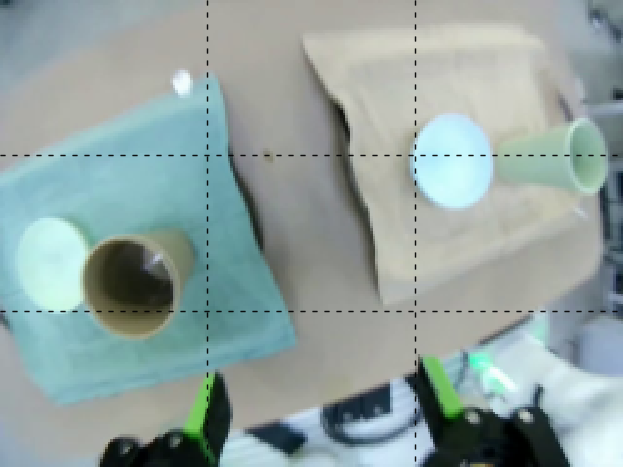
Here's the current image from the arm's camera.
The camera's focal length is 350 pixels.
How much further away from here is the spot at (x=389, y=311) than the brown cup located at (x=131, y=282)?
About 13.7 cm.

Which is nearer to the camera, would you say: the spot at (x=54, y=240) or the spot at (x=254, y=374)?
The spot at (x=54, y=240).

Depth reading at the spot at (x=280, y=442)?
About 63.6 cm.

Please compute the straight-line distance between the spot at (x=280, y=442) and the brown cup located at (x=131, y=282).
About 47.1 cm.

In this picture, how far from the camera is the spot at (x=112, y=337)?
About 39.4 cm.

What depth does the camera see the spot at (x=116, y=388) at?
About 41.8 cm.

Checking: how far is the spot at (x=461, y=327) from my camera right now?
About 53.3 cm.

